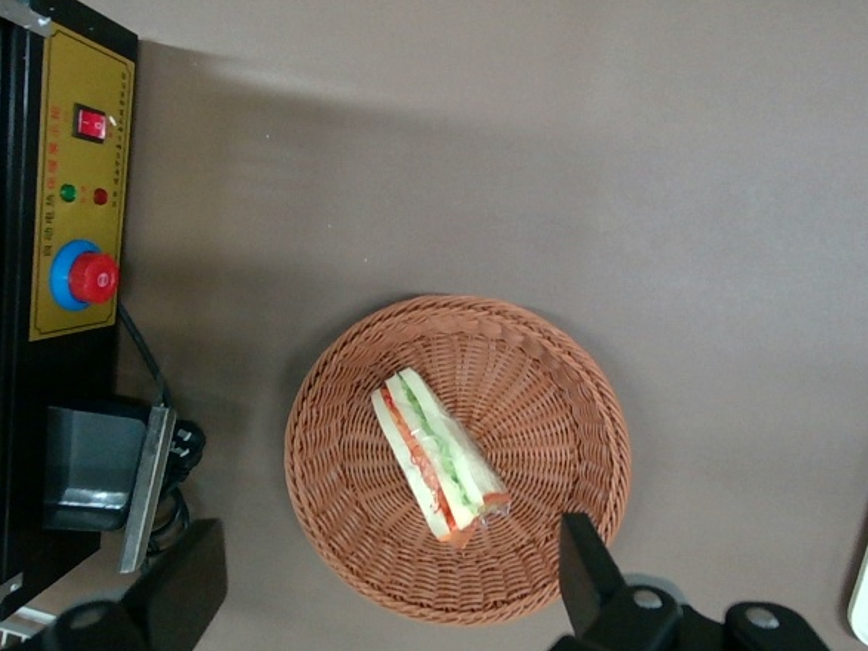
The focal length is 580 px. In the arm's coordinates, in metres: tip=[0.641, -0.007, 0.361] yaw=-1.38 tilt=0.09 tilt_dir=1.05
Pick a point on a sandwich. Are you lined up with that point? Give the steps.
Sandwich: at (438, 456)
Spot straight below the gripper: (483, 347)
Error right in the image: about -0.031 m
Error up in the image: about -0.072 m
Image right, in the arm's axes = (cos(yaw), sin(yaw)) = (cos(-1.38), sin(-1.38)) = (0.190, -0.982)
Image up, in the arm's axes = (-sin(yaw), cos(yaw)) = (0.982, 0.190)
Move = error right * image right + error up * image up = -0.031 * (0.190, -0.982) + (-0.072) * (0.982, 0.190) = (-0.077, 0.017) m
Goal = tip + move = (0.641, -0.007) + (-0.077, 0.017) = (0.564, 0.010) m
Length of the move = sqrt((-0.077)^2 + 0.017^2) = 0.079 m
Lined up (within 0.02 m)? 0.079 >= 0.02, so no
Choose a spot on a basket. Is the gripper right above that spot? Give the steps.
Basket: at (571, 397)
Spot straight below the gripper: (483, 347)
Error right in the image: about 0.077 m
Error up in the image: about -0.043 m
Image right, in the arm's axes = (cos(yaw), sin(yaw)) = (cos(-1.38), sin(-1.38)) = (0.190, -0.982)
Image up, in the arm's axes = (-sin(yaw), cos(yaw)) = (0.982, 0.190)
Move = error right * image right + error up * image up = 0.077 * (0.190, -0.982) + (-0.043) * (0.982, 0.190) = (-0.028, -0.084) m
Goal = tip + move = (0.641, -0.007) + (-0.028, -0.084) = (0.613, -0.091) m
Length of the move = sqrt((-0.028)^2 + (-0.084)^2) = 0.089 m
Lined up (within 0.02 m)? 0.089 >= 0.02, so no
